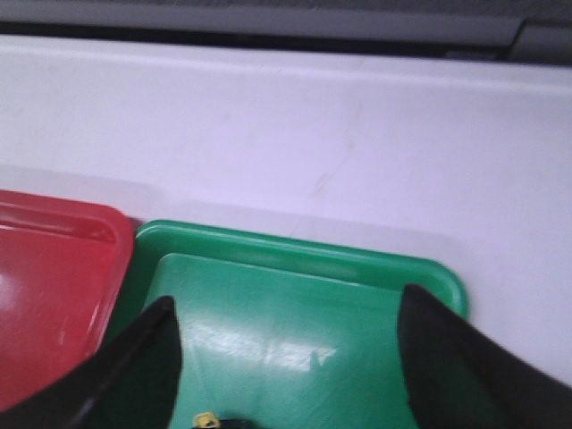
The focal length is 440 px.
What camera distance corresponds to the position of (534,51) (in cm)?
35.5

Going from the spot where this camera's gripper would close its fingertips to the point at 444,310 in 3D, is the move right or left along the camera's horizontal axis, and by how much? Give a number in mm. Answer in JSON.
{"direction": "right", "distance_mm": 33}

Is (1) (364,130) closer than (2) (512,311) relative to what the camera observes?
No

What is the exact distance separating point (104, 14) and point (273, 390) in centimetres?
37.0

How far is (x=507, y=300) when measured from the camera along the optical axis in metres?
0.30

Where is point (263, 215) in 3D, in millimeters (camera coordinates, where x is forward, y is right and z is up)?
(353, -16, -9)

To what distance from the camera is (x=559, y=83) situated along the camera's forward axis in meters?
0.35

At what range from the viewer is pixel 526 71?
357 mm

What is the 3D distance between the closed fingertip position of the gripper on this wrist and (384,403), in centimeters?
21.4

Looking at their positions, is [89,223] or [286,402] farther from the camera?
[89,223]

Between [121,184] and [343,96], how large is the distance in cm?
20.6

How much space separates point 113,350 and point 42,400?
0.055ft

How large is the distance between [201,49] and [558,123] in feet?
1.02

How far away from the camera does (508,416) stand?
6.1cm

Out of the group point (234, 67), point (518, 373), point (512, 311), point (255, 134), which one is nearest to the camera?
point (518, 373)

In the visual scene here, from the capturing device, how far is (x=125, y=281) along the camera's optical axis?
324 millimetres

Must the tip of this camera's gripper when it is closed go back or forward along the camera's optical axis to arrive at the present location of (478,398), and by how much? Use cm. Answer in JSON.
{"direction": "back", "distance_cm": 4.5}

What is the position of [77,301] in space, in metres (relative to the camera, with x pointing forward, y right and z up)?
(0.350, -0.163, -0.077)

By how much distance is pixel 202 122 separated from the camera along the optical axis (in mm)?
393

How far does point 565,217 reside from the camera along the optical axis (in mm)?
316

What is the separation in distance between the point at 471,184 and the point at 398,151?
0.06 metres

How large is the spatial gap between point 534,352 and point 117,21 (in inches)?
17.58

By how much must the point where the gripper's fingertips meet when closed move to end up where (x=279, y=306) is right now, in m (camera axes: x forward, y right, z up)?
(0.210, -0.006, -0.044)

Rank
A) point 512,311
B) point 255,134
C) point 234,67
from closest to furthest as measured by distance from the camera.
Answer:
1. point 512,311
2. point 255,134
3. point 234,67

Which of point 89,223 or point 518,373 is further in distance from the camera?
point 89,223

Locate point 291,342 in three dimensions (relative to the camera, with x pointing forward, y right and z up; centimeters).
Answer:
(31.6, 0.6, -9.9)

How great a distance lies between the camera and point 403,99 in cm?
36.8
